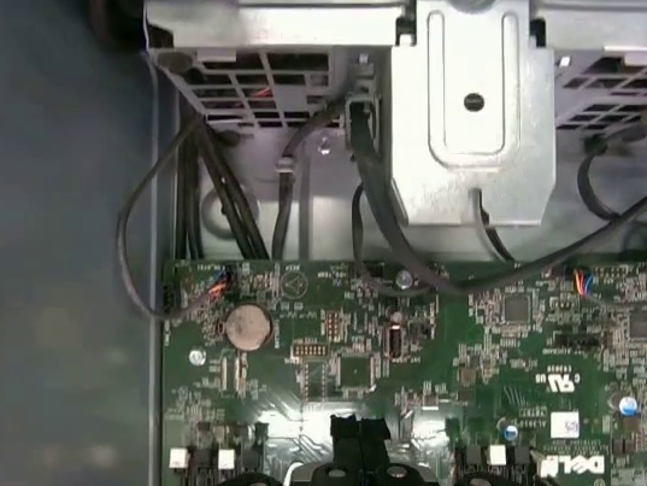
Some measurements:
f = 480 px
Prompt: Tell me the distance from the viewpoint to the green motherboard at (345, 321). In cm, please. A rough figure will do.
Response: The camera is 22 centimetres from the green motherboard at (345, 321).

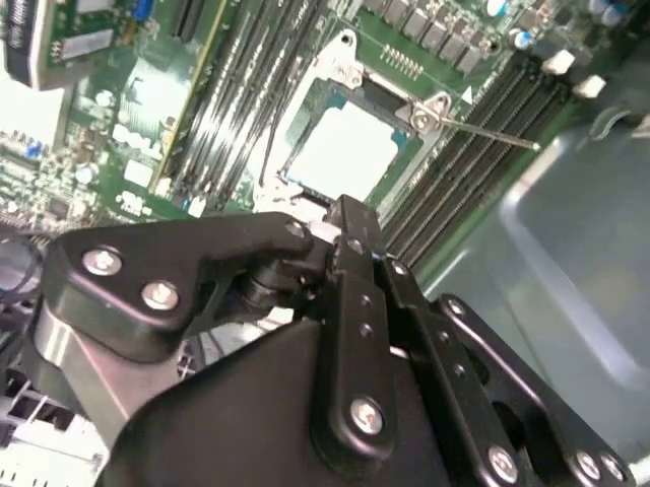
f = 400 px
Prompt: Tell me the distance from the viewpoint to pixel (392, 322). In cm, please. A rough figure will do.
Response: The camera is 11 centimetres from pixel (392, 322).

